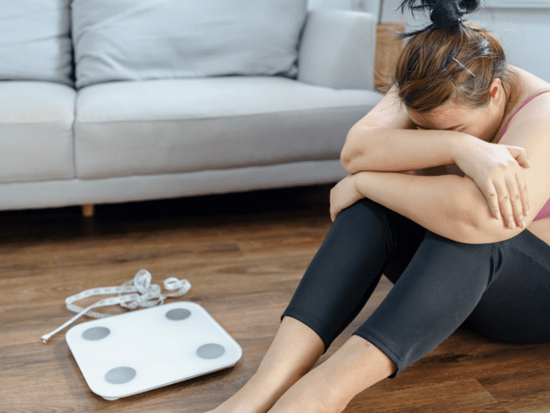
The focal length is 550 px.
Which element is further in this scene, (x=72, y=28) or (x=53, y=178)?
(x=72, y=28)

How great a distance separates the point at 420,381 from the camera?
1077 mm

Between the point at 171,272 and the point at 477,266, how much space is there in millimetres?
941

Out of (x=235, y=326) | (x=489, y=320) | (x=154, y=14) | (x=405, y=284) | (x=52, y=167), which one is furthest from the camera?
(x=154, y=14)

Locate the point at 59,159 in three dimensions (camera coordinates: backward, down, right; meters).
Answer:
(-1.63, -0.14, -0.63)

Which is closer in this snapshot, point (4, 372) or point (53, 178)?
point (4, 372)

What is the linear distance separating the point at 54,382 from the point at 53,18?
152 centimetres

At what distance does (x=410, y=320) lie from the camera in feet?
2.60

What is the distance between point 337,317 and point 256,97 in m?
1.02

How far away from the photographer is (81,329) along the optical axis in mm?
1213

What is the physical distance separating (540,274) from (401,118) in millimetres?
369

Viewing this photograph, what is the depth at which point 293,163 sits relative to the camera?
6.06 feet

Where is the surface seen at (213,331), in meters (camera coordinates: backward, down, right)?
(-1.21, 0.27, -0.14)

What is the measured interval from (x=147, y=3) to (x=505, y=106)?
1549 mm

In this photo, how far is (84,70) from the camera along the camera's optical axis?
2.07 m

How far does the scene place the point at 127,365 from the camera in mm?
1090

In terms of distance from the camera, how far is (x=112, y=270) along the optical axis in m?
1.54

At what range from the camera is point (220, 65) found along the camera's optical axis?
7.05 ft

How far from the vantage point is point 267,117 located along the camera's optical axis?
173 cm

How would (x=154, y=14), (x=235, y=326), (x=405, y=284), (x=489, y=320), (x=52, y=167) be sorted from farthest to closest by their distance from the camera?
1. (x=154, y=14)
2. (x=52, y=167)
3. (x=235, y=326)
4. (x=489, y=320)
5. (x=405, y=284)

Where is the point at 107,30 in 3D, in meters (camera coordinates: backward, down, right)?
(-2.07, -0.65, -0.62)

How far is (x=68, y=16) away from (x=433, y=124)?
1739 millimetres

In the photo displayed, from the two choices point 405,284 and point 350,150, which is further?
point 350,150
